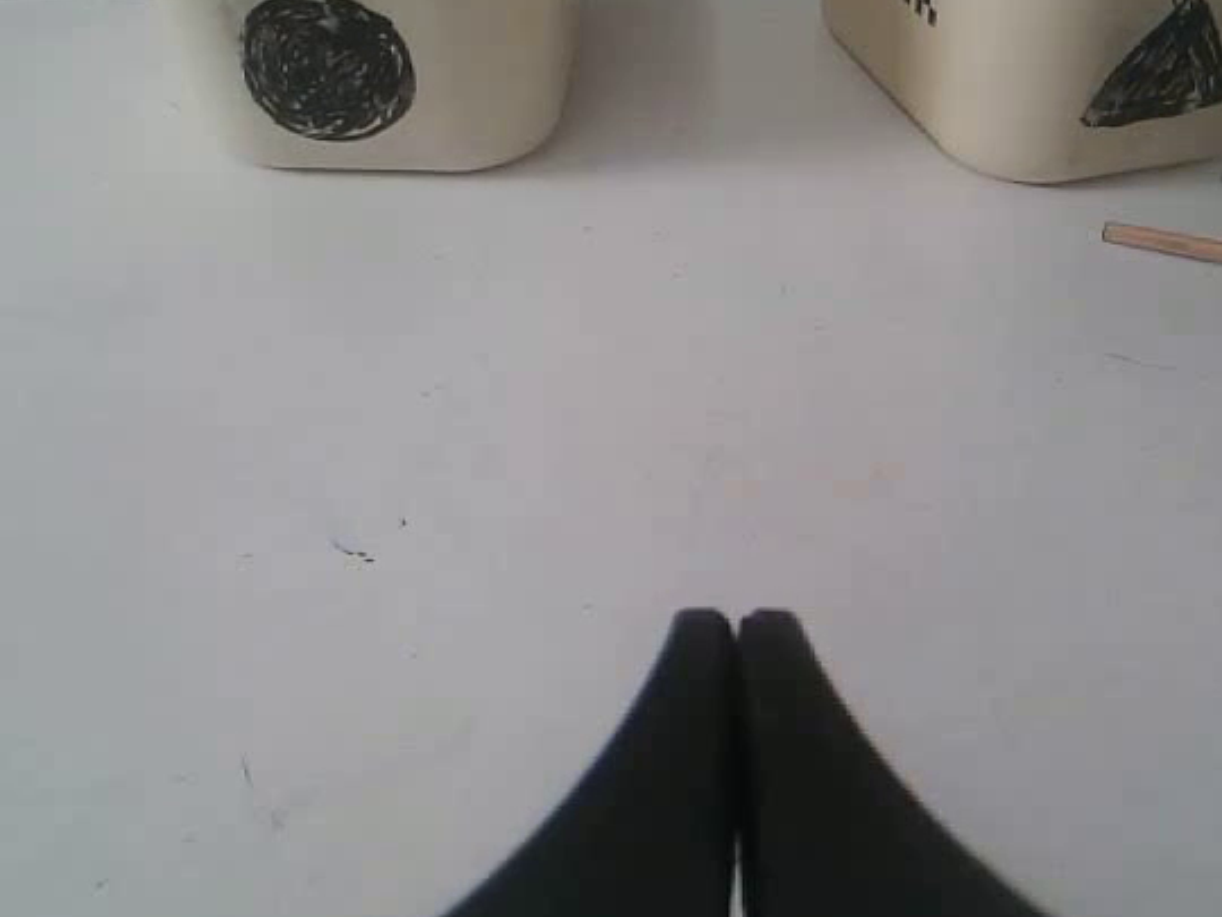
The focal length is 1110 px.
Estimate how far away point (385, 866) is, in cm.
23.5
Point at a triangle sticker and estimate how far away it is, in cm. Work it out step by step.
Pixel: (1162, 62)
Edges: (1101, 86), (1221, 40)
Apparent span = sqrt((1221 - 1101)^2 + (86 - 40)^2) = 129 px
True span ≈ 5.2 cm
Depth = focal length * true span / apparent span = 1110 * 5.2 / 129 = 44.7 cm
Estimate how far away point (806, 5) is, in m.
0.65
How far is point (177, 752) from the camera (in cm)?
25.6
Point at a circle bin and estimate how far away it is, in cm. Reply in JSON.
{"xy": [455, 35], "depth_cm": 43.6}
